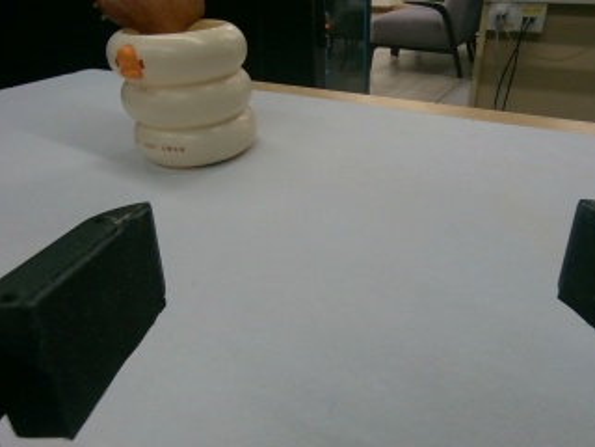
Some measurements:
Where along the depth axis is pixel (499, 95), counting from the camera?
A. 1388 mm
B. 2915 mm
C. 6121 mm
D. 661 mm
A
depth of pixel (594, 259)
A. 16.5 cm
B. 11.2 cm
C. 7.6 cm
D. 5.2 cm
C
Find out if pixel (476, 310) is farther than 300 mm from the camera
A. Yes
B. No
B
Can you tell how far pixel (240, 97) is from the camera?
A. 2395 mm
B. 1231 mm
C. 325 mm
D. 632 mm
C
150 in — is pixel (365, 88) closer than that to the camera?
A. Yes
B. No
A
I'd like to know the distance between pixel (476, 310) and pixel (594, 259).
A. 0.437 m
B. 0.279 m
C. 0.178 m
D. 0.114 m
D
